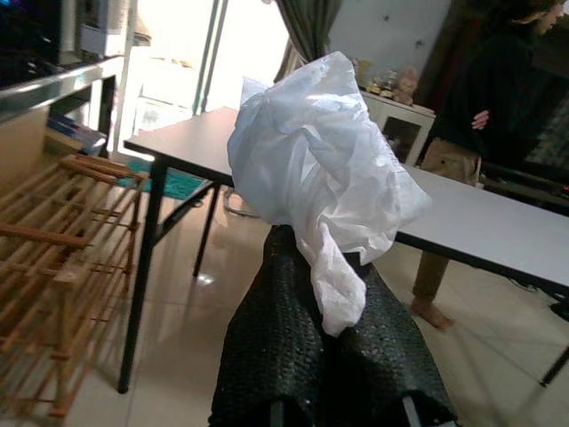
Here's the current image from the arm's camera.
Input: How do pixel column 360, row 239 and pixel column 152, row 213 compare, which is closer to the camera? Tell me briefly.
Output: Should be pixel column 360, row 239.
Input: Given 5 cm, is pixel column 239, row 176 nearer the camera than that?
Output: No.
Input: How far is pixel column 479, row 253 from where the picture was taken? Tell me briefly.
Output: Maybe 68.3 cm.
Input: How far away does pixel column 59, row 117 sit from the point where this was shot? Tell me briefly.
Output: About 114.5 cm from the camera.
